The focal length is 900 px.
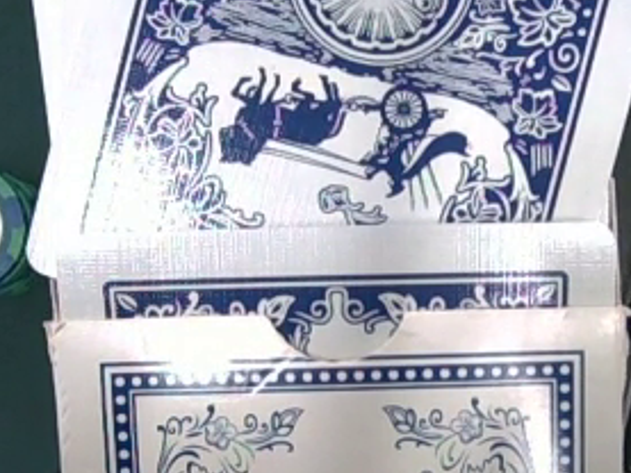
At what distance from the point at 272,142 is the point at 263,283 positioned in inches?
0.63

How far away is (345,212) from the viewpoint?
0.103 m

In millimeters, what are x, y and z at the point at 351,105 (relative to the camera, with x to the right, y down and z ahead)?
(4, -15, 104)

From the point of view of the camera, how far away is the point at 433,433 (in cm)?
9.9

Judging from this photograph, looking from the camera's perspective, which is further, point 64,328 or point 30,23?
point 30,23

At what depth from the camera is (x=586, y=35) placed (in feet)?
0.340

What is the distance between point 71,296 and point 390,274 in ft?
0.119

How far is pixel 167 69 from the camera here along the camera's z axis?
0.106 meters

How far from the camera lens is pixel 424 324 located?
10.0cm

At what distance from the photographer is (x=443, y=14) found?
105mm

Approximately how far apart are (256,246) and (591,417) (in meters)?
0.043

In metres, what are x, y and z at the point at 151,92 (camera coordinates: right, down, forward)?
(-0.018, -0.016, 0.106)

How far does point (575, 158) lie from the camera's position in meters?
0.102

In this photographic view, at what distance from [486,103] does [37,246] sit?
54mm

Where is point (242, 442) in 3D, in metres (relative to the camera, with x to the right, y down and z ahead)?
(-0.008, 0.023, 0.101)

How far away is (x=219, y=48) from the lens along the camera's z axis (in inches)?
4.18

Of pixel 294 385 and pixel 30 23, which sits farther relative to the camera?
pixel 30 23

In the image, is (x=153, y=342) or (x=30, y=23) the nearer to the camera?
(x=153, y=342)

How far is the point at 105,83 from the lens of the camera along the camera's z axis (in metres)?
0.107

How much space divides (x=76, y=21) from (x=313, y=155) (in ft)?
0.102
